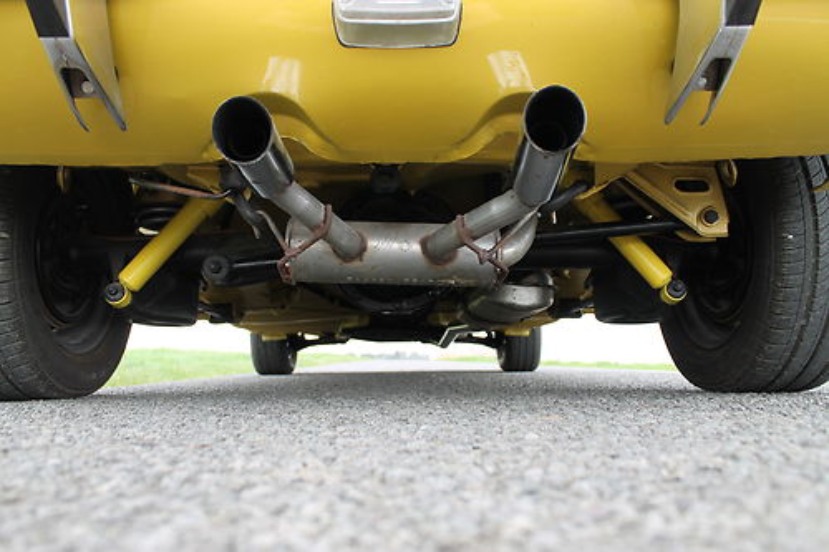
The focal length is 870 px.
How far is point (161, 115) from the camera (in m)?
1.48
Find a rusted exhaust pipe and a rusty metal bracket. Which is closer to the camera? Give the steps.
Rusted exhaust pipe: at (528, 171), depth: about 140.2 cm
Rusty metal bracket: at (687, 194), depth: about 172.1 cm
Comparison: 140.2 < 172.1
Answer: rusted exhaust pipe
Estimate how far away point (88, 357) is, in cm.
193.6
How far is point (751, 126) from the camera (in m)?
1.50
